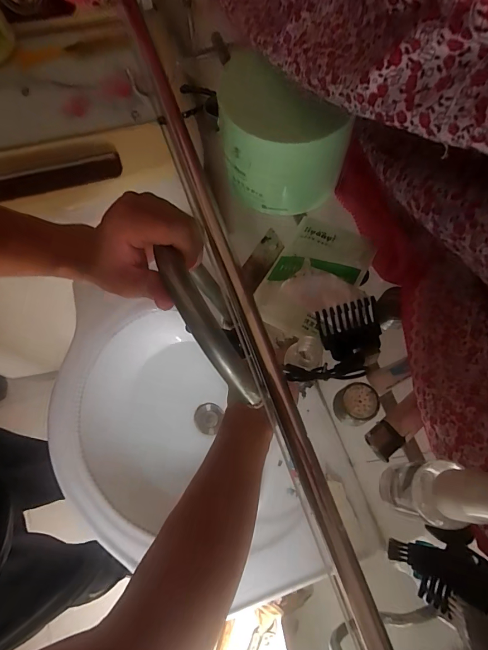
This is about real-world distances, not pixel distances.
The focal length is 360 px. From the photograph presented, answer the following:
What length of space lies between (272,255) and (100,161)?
562mm

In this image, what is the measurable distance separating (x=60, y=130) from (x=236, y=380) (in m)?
0.66

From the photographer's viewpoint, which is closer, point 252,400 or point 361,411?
point 361,411

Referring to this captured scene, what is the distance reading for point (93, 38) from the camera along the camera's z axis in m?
0.77

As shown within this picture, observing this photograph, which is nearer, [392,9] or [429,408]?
[392,9]

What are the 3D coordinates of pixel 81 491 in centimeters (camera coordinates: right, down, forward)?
(-24.7, 25.7, 54.6)

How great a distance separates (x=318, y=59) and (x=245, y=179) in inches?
3.31

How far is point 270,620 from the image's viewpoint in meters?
1.06

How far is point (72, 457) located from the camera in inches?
22.50

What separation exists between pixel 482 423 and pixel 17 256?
0.39 metres

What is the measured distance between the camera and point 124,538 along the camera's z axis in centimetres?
51.7

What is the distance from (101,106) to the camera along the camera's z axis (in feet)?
2.34

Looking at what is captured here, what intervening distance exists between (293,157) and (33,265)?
26.3 cm

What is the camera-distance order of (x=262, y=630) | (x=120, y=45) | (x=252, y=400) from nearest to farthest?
(x=252, y=400) < (x=120, y=45) < (x=262, y=630)

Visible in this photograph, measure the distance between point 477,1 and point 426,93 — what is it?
0.03 m

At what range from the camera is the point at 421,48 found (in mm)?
133

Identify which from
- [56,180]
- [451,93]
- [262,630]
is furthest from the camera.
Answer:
[262,630]

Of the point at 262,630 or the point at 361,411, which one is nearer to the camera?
the point at 361,411

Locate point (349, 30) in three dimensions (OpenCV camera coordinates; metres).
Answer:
(0.049, -0.131, 0.177)

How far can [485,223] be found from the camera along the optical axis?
0.13m

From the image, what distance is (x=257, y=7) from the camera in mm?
245

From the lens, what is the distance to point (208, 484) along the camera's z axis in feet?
1.09

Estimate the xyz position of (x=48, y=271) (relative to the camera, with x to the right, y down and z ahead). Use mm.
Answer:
(-183, -47, 362)
